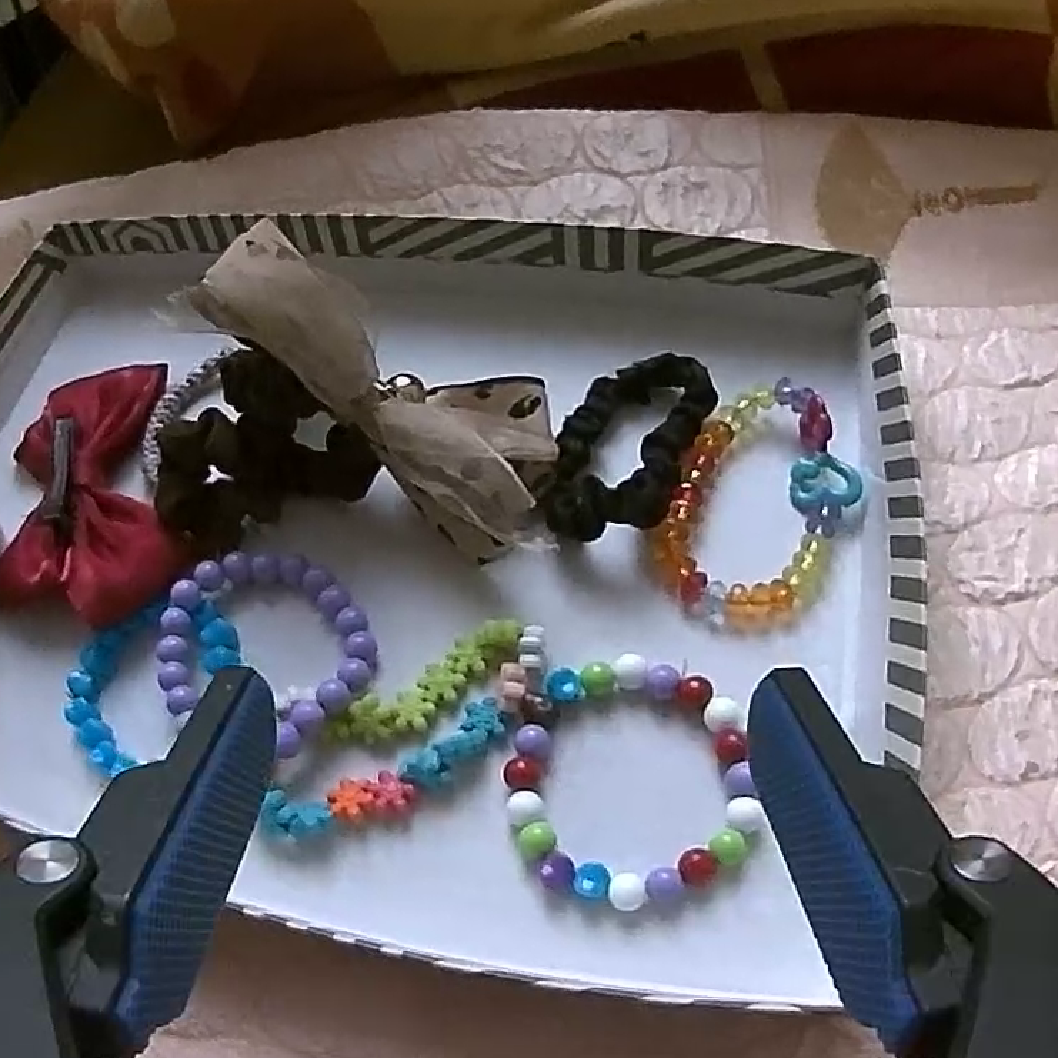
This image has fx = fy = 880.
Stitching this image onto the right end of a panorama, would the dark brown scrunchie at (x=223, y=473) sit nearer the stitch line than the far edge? Yes
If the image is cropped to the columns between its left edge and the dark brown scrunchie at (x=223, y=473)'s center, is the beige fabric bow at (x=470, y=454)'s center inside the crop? No
